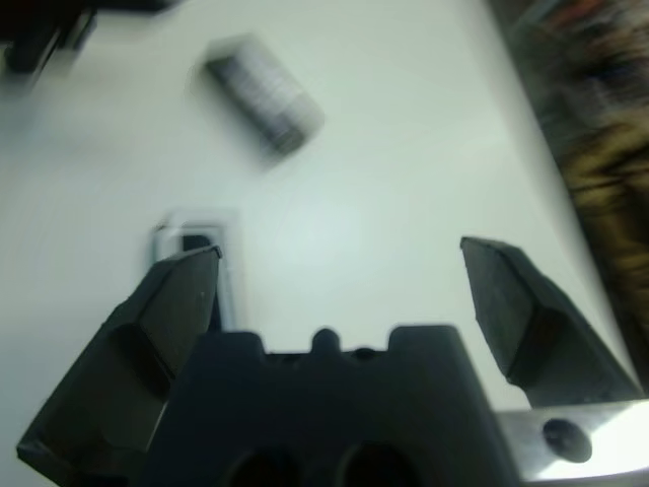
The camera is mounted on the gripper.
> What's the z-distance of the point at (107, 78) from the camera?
Approx. 24.5 centimeters
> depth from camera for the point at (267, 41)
Approx. 33.4 centimeters
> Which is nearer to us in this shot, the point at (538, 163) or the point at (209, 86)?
The point at (209, 86)
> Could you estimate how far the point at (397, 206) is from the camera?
Approx. 33.7 centimeters
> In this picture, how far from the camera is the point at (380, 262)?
Approx. 30.2 centimeters
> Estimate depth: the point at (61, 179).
Approx. 20.8 centimeters
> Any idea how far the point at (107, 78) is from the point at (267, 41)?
Approx. 17.2 centimeters
